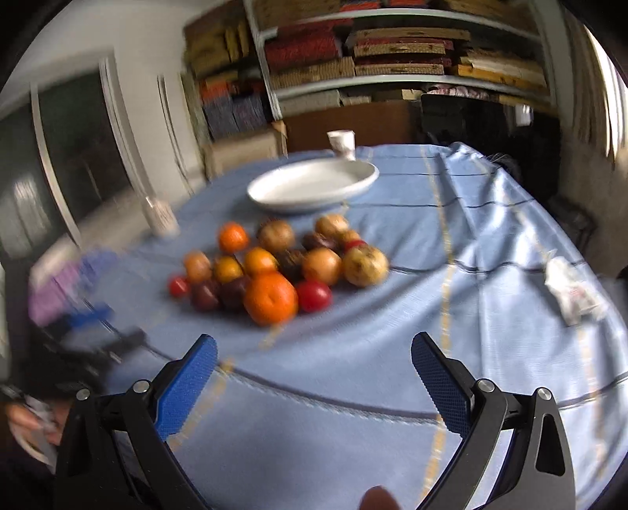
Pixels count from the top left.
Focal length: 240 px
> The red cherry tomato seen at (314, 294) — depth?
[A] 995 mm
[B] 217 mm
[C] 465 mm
[B] 217 mm
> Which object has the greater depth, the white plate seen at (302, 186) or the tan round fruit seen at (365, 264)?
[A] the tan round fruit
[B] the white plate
[B] the white plate
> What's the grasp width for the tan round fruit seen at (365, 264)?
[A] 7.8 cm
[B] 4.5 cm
[B] 4.5 cm
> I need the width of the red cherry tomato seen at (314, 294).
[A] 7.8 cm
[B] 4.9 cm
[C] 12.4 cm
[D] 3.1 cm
[D] 3.1 cm
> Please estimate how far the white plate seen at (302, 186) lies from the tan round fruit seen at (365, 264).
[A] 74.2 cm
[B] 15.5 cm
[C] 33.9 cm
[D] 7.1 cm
[C] 33.9 cm
